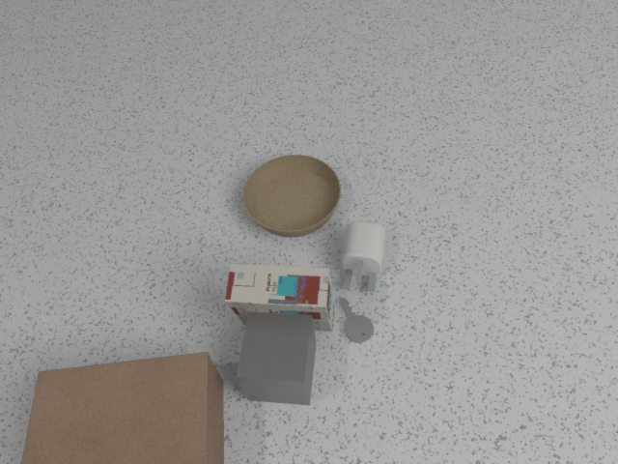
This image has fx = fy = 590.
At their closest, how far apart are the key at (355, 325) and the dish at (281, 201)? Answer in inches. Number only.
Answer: 3
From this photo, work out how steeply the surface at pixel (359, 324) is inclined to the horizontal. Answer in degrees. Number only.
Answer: 0
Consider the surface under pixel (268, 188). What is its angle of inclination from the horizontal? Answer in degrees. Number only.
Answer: 0
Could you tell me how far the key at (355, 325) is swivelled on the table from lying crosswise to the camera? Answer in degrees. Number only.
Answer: 75
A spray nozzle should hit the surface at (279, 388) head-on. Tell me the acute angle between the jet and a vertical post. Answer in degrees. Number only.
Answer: 90
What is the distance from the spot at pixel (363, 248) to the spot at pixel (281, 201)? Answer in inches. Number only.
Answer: 5
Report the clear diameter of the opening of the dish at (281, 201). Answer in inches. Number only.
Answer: 4
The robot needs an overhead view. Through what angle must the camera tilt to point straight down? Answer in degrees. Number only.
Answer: 35
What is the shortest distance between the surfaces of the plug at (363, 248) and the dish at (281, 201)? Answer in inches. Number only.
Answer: 1
